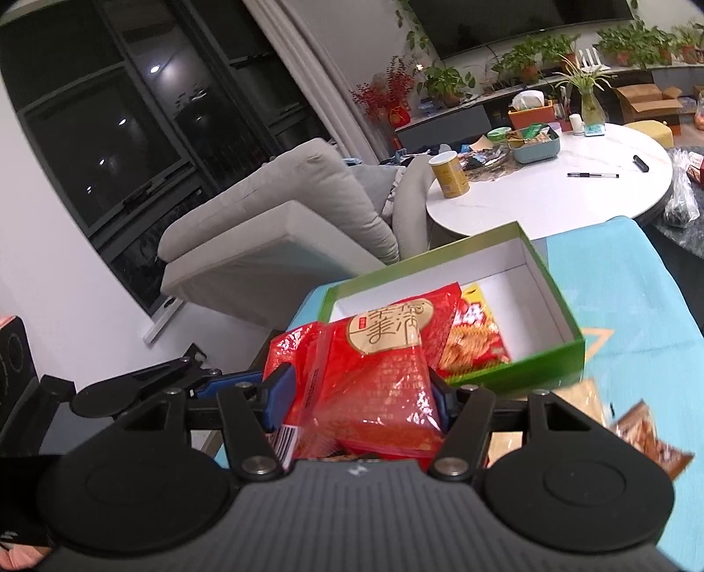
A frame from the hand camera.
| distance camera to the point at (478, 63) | 175.4 cm |
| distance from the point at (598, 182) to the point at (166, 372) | 84.7 cm |
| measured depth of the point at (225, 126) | 156.4 cm |
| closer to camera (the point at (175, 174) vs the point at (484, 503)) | the point at (484, 503) |
